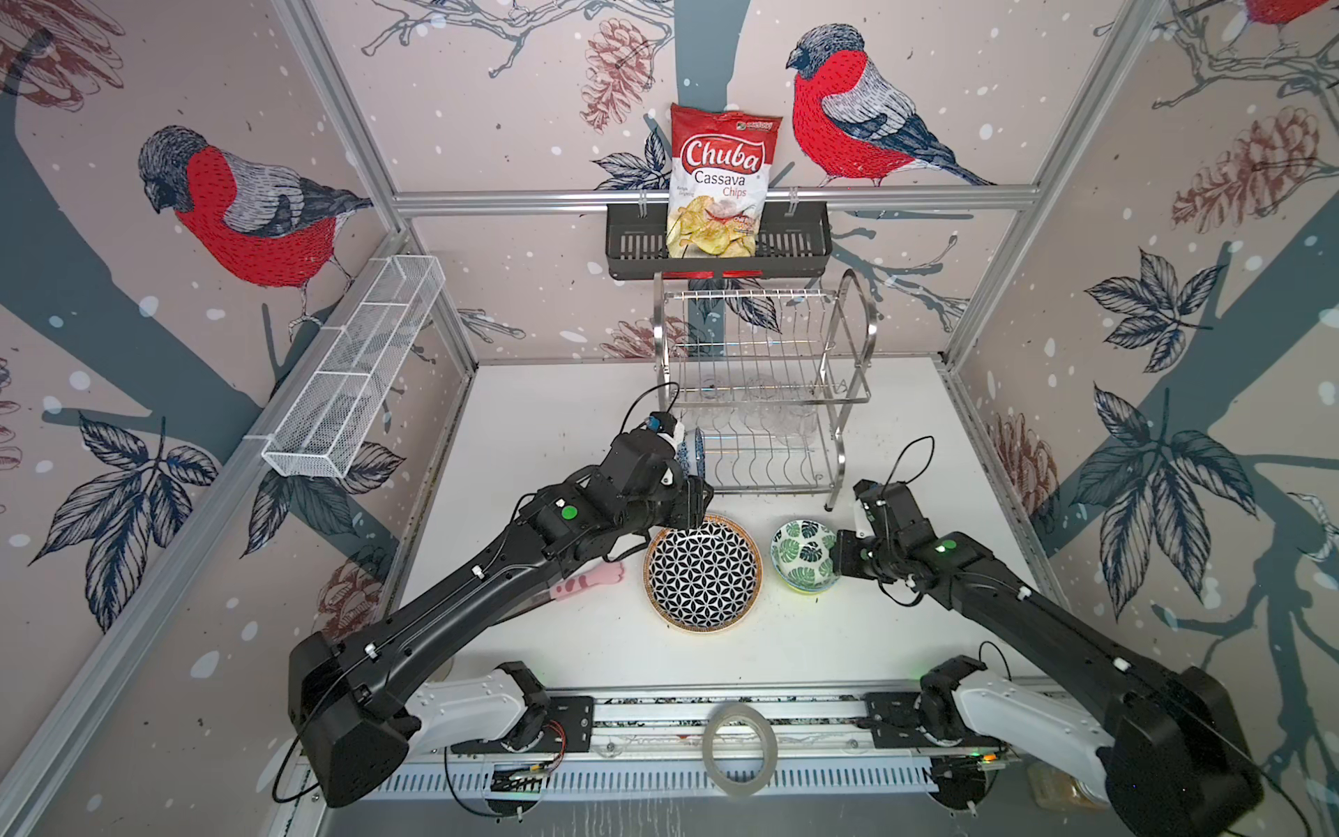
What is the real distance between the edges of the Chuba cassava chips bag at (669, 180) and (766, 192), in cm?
16.7
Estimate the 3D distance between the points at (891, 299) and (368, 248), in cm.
107.7
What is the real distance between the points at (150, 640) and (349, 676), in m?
0.284
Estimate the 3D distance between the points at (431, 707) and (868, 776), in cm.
58.8
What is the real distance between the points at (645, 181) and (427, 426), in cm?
73.2
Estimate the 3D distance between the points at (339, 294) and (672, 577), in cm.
73.3
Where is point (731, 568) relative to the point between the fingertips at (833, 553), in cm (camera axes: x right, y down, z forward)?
-17.0, 3.3, 2.0
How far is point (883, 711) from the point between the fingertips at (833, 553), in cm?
23.2
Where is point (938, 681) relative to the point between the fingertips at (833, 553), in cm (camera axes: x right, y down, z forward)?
7.9, 10.7, -19.7
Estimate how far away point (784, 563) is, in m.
0.863
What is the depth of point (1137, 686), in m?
0.426
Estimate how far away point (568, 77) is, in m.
0.825
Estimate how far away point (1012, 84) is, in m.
0.832
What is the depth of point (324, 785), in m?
0.403
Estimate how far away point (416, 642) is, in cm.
41.8
